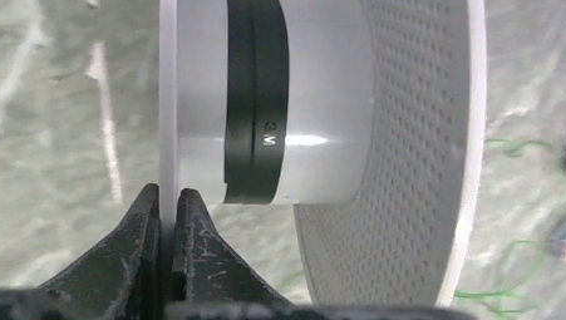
The estimated depth of the point at (304, 170) from the camera is 18.3 cm.
Measured from the camera, the closer of the point at (24, 220) and the point at (535, 132) is the point at (24, 220).
The direct distance between the point at (183, 284) and the point at (513, 37) works out to 49.6 cm.
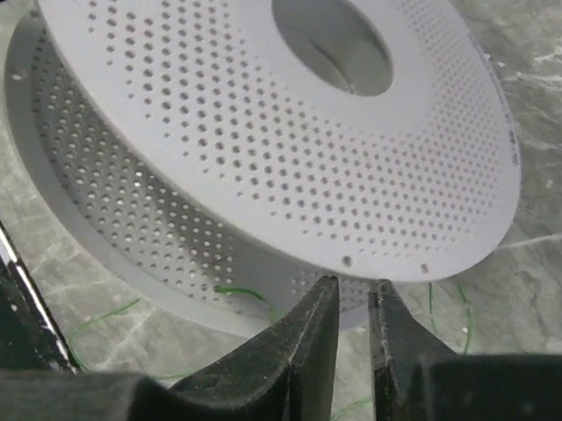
The estimated depth of the point at (26, 47) from the camera is 20.0 cm.
Measured from the camera, the closer of the point at (60, 203) and the point at (87, 346) is the point at (60, 203).
The direct distance between the point at (26, 47) and the point at (60, 203) works out to 6.1 cm.
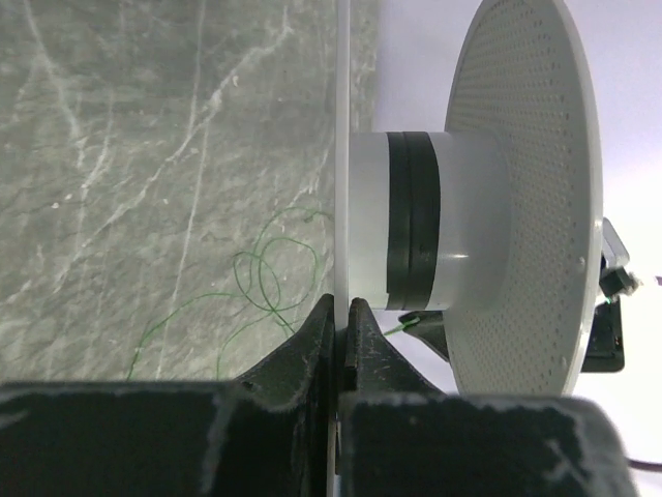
The estimated depth of the point at (249, 133) from the camera is 48.0 cm.
Measured from the camera, the closer of the point at (609, 35) and the point at (425, 162) is the point at (425, 162).
The direct distance between the point at (47, 355) and the point at (609, 35) works out to 75.8 cm.
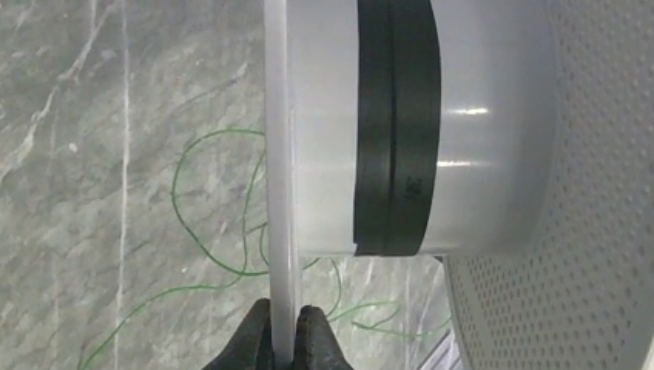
The estimated depth of the point at (650, 199) from the camera is 12.3 cm.
Measured from the camera, the closer of the point at (128, 122) and the point at (355, 154) is the point at (355, 154).
The direct distance between the point at (320, 171) and the point at (56, 43) works out to 23.1 cm.
